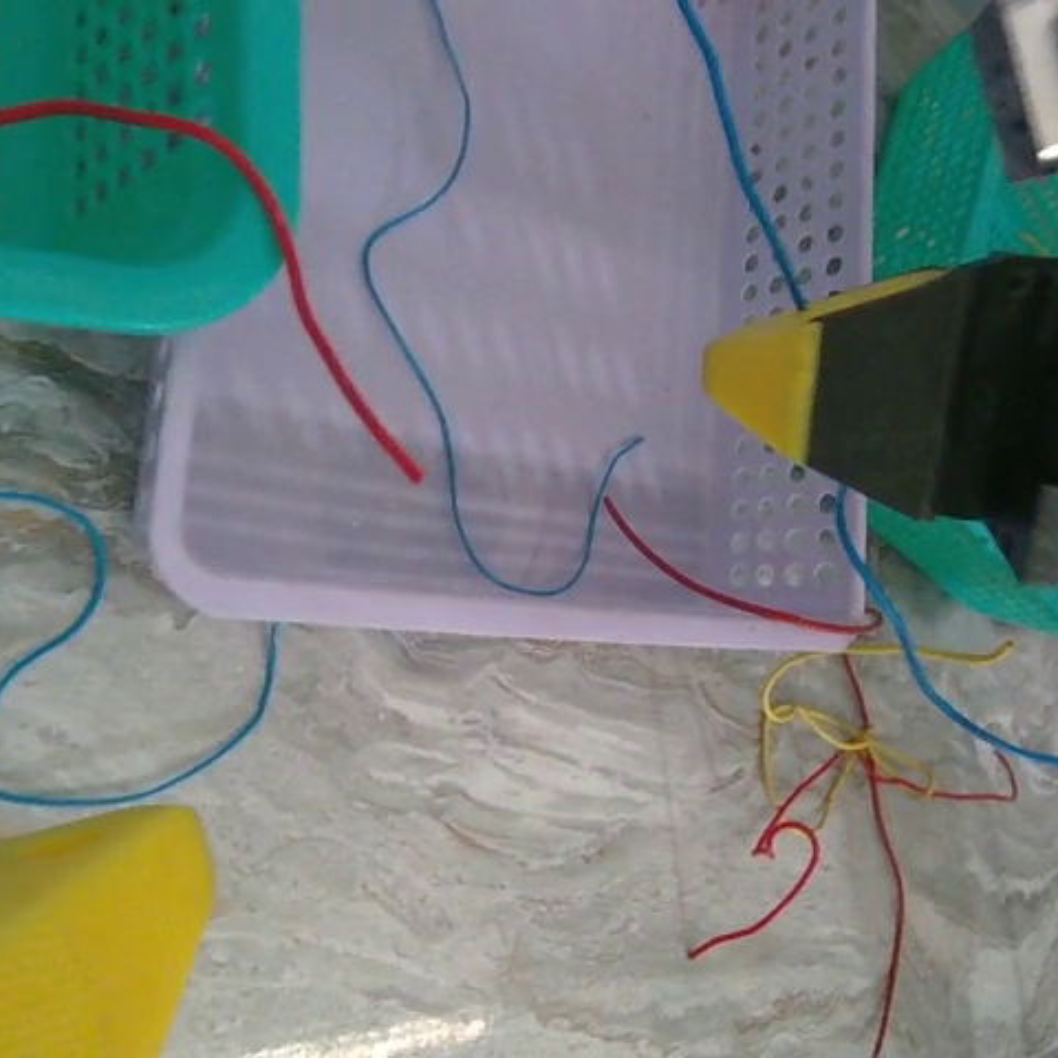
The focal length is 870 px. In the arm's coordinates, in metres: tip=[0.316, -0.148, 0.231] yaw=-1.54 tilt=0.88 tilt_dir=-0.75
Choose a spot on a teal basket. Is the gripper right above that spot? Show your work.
Teal basket: pixel (100, 225)
Where the gripper would land: (174, 722)
Gap right in the image ≈ -0.035 m
Gap up in the image ≈ 0.131 m
Image right, in the arm's axes = (cos(yaw), sin(yaw)) = (cos(-1.54), sin(-1.54)) = (0.031, -1.000)
Image up, in the arm's axes = (-sin(yaw), cos(yaw)) = (1.000, 0.031)
Move = gap right × image right + gap up × image up = -0.035 × (0.031, -1.000) + 0.131 × (1.000, 0.031) = (0.130, 0.039) m
Target = tip + move = (0.316, -0.148) + (0.130, 0.039) = (0.446, -0.109) m
Length of the move = √(0.130² + 0.039²) = 0.136 m
Lined up (within 0.02 m)? 0.136 ≥ 0.02, so no
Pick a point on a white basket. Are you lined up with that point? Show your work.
White basket: pixel (560, 296)
Where the gripper would land: (174, 722)
Gap right in the image ≈ 0.132 m
Gap up in the image ≈ 0.166 m
Image right, in the arm's axes = (cos(yaw), sin(yaw)) = (cos(-1.54), sin(-1.54)) = (0.031, -1.000)
Image up, in the arm's axes = (-sin(yaw), cos(yaw)) = (1.000, 0.031)
Move = gap right × image right + gap up × image up = 0.132 × (0.031, -1.000) + 0.166 × (1.000, 0.031) = (0.170, -0.127) m
Target = tip + move = (0.316, -0.148) + (0.170, -0.127) = (0.486, -0.275) m
Length of the move = √(0.170² + (-0.127)²) = 0.212 m
Lined up (within 0.02 m)? 0.212 ≥ 0.02, so no
